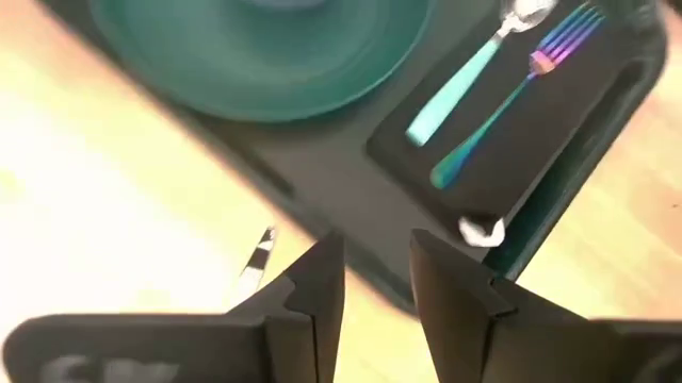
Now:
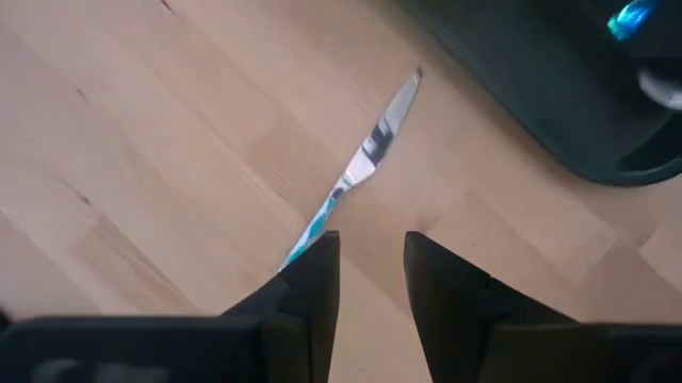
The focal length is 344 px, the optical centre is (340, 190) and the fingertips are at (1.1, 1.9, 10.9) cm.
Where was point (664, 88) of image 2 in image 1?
[480, 230]
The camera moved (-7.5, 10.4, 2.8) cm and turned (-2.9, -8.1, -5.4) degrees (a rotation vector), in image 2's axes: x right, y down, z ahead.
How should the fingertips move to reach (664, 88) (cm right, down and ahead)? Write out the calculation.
Same point in image 1: (480, 230)
Lens distortion: small
Corrected for the turn = (480, 230) rotated by (2.9, 8.1, 5.4) degrees = (535, 231)
Shift in y = 231 − 88 = 143 px
Pixels from centre = 231 − 190 = 41 px
Depth = (focal length × move down − pixels from centre × move ahead) ÷ shift = (344 × 10.4 − 41 × 2.8) ÷ 143 = (3577.6 − 114.8) ÷ 143 = 3462.8 ÷ 143 = 24.2 cm
Right of the camera ≈ 23.2 cm
Down from the camera ≈ -7.3 cm
Offset = (right, down, depth) − fingertips = (23.2, -7.3, 24.2) − (1.1, 1.9, 10.9) = (22.1, -9.2, 13.3) cm
Would closing now pinch that exact spot? no
